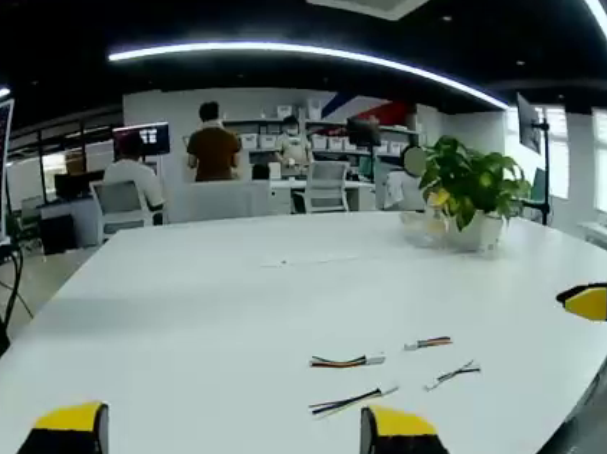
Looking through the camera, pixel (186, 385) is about 0.269 m away.
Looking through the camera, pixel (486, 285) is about 0.565 m away.
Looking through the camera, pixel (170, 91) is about 4.774 m away.
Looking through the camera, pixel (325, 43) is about 3.796 m away.
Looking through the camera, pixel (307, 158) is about 4.401 m away.
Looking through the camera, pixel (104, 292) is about 0.486 m away.
